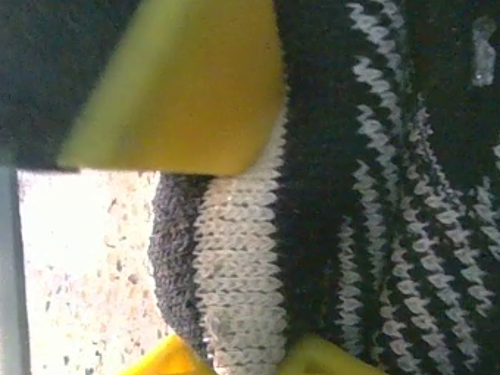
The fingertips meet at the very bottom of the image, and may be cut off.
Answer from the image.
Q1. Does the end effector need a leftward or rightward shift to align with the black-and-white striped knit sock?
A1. right

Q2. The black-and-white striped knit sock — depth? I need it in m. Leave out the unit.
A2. 0.083

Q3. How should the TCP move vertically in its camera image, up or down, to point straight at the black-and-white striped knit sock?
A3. up

